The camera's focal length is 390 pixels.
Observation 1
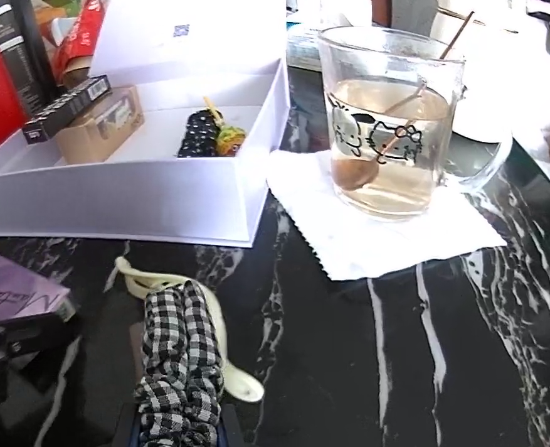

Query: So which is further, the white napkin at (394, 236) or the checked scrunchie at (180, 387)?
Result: white napkin
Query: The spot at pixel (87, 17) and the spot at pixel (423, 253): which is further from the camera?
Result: spot at pixel (87, 17)
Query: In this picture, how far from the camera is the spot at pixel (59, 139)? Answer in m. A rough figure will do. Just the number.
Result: 0.30
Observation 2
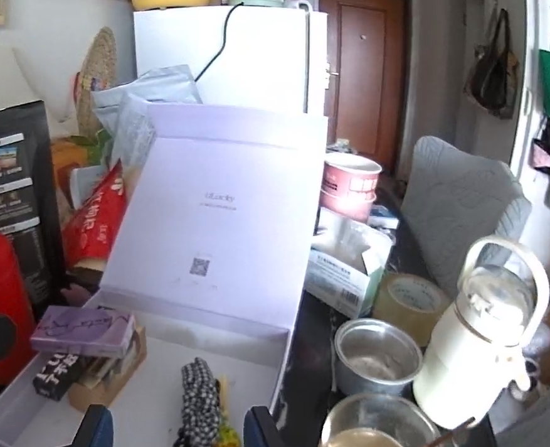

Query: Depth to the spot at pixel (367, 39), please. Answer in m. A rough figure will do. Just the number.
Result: 3.49
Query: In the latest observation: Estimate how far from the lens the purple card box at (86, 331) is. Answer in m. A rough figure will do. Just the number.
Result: 0.30
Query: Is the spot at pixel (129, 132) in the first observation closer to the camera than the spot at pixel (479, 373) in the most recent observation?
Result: no
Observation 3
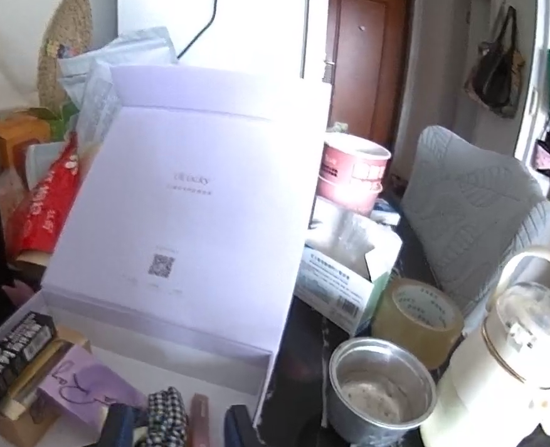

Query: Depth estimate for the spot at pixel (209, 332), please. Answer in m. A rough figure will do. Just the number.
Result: 0.29
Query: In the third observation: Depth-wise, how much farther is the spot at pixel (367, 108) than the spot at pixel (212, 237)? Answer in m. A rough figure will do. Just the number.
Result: 3.39
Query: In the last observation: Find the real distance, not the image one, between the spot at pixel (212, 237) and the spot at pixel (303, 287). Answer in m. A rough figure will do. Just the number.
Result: 0.16
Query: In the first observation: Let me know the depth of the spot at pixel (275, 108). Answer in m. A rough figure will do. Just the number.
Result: 0.30
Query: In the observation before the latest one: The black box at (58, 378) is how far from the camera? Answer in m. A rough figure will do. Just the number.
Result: 0.26
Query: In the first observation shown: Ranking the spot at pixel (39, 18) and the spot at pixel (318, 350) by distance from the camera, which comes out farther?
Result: spot at pixel (39, 18)
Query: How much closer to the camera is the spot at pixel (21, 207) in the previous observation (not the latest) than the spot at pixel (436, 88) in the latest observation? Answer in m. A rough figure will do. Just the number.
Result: 2.52
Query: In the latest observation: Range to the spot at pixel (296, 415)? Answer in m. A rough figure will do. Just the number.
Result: 0.30
